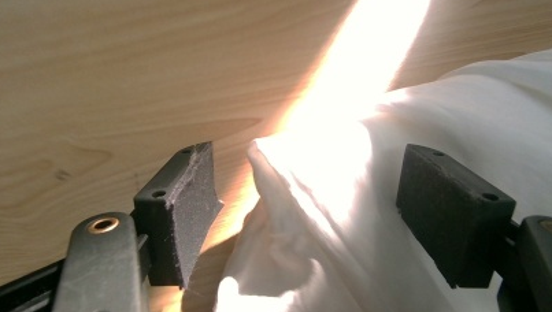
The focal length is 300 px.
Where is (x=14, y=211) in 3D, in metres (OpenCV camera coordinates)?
(-0.110, 0.023, 0.126)

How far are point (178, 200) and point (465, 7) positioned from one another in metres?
0.231

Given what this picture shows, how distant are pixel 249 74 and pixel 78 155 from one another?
92 mm

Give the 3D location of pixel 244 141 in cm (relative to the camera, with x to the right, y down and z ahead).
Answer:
(-1.5, -0.7, 14.5)

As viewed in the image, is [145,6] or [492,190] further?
[145,6]

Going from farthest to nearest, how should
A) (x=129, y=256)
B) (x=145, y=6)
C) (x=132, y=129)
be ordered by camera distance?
(x=145, y=6) → (x=132, y=129) → (x=129, y=256)

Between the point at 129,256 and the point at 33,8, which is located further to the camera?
the point at 33,8

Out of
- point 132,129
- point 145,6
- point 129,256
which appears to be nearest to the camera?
point 129,256

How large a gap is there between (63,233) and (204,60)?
107 mm

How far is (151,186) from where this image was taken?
0.242 ft

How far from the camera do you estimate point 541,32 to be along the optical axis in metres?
0.196

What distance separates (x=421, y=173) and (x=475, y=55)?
0.458ft

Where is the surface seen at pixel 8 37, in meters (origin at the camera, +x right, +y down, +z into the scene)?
(-0.148, -0.066, 0.167)

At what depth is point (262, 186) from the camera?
125 millimetres

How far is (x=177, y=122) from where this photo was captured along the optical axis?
14.8cm

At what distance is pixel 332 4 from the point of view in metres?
0.193

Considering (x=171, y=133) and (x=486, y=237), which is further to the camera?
(x=171, y=133)

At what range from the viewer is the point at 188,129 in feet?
0.481

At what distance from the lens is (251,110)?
0.503 ft

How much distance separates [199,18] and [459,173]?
0.542 ft

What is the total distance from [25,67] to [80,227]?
14.2cm

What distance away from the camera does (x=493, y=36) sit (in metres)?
0.191

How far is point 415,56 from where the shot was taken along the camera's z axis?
17.7 centimetres
